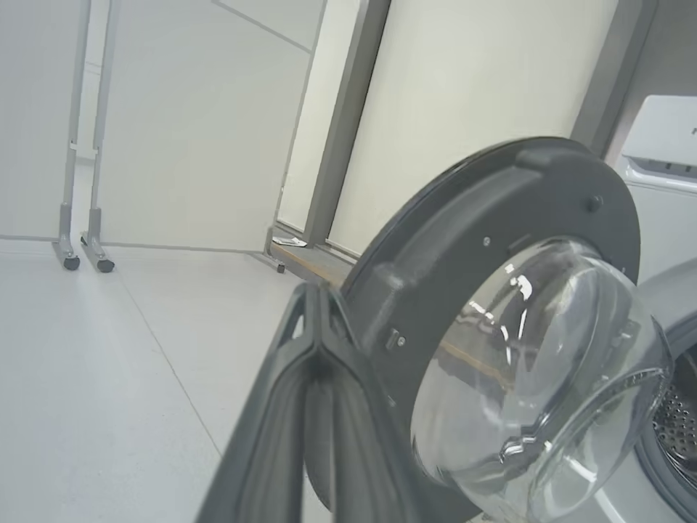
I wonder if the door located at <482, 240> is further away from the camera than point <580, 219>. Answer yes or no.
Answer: No
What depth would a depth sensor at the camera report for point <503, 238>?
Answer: That's 10.7 inches.
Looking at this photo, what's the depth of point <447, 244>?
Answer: Roughly 9.9 inches.
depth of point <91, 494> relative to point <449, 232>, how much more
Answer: Looks like 13.4 inches.
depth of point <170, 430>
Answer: About 30.5 inches from the camera.
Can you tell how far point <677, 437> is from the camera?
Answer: 21.0 inches, roughly.
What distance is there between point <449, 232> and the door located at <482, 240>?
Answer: Looks like 1.1 inches.
